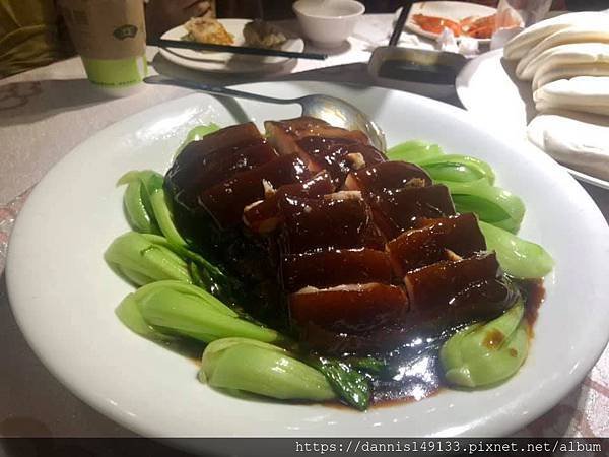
[request] How wide does the braised pork belly measure?
[reply] 13.3cm.
[request] Which is larger when measured along its greatest length, the braised pork belly or the plate of food in background seen at (230, 39)?
[reply] The braised pork belly.
[request] How long is the metal spoon seen at (309, 106) physically?
[reply] 19.9cm.
